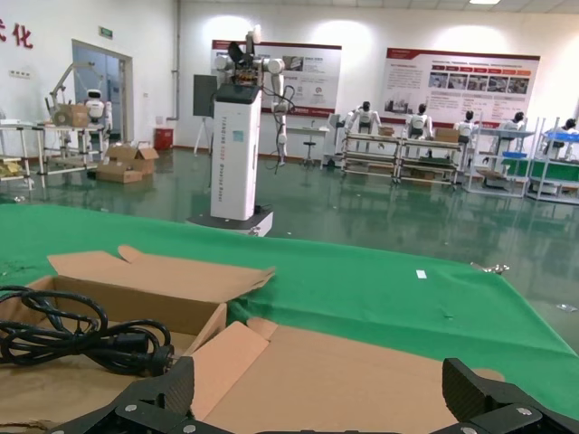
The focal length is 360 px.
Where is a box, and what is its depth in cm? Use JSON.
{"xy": [445, 135], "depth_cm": 575.1}
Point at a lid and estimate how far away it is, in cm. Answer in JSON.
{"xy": [177, 278], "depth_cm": 56.2}
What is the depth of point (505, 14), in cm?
560.7
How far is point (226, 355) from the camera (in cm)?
36.7
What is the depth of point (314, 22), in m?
6.039
